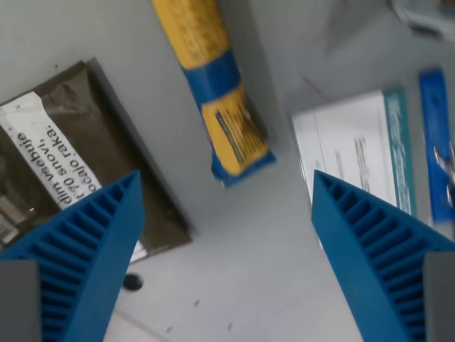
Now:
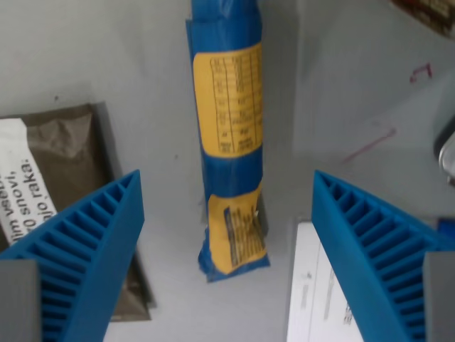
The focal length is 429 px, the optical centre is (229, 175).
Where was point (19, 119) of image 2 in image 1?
[33, 92]
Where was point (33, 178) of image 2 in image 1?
[59, 140]
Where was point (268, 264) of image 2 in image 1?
[274, 159]
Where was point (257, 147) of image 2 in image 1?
[225, 50]
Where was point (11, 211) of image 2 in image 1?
[51, 175]
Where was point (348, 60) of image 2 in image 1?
out of view
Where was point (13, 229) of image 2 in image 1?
[58, 191]
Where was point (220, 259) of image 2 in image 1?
[228, 163]
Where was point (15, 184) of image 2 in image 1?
[47, 149]
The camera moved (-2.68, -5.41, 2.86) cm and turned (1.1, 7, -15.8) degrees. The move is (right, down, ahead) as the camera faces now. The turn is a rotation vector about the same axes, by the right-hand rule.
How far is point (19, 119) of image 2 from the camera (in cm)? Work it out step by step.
Match in image 1: (33, 92)
Lens distortion: small
Without the rotation = (33, 92) rotated by (-1.1, -7, 15.8) degrees = (-1, 35)
Disparity in y = 35 - 119 = -84 px
Pixels from centre = 35 - 175 = -140 px
Depth = (focal length * move down - pixels from centre * move ahead) / disparity = (429 * (-5.41) - (-140) * 2.86) / (-84) = (-2320.89 - (-400.4)) / (-84) = -1920.49 / (-84) = 22.9 cm
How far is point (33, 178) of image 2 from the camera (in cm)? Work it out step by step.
Match in image 1: (59, 140)
Lens distortion: small
Without the rotation = (59, 140) rotated by (-1.1, -7, 15.8) degrees = (12, 92)
Disparity in y = 92 - 178 = -86 px
Pixels from centre = 92 - 175 = -83 px
Depth = (focal length * move down - pixels from centre * move ahead) / disparity = (429 * (-5.41) - (-83) * 2.86) / (-86) = (-2320.89 - (-237.38)) / (-86) = -2083.51 / (-86) = 24.2 cm
